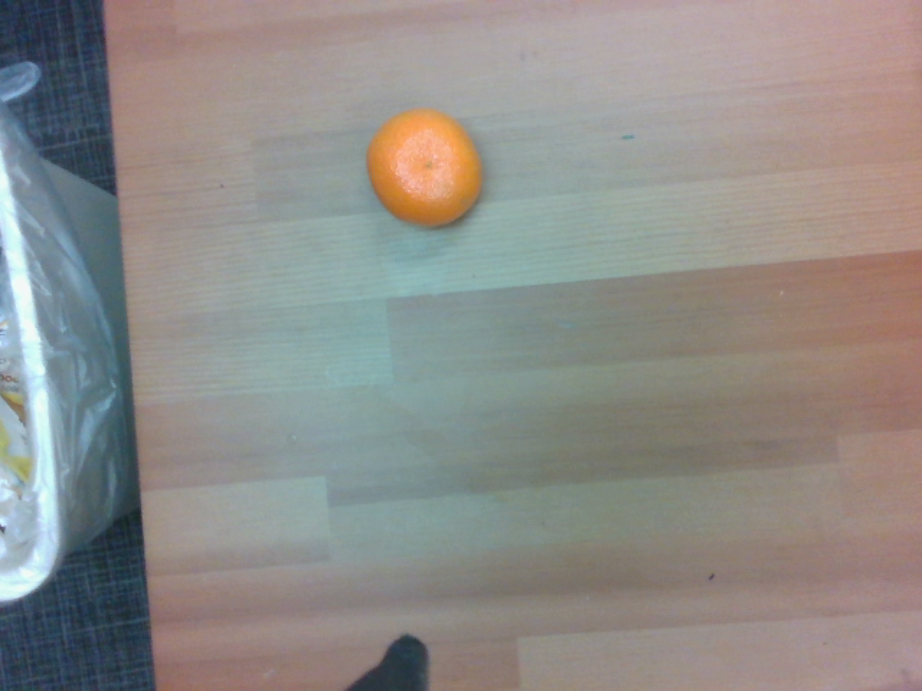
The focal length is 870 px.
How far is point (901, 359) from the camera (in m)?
0.432
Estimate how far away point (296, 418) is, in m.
0.442
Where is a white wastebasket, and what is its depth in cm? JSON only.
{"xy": [36, 418], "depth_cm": 41.2}
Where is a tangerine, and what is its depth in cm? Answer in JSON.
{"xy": [422, 167], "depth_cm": 40.8}
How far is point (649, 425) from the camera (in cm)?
43.6
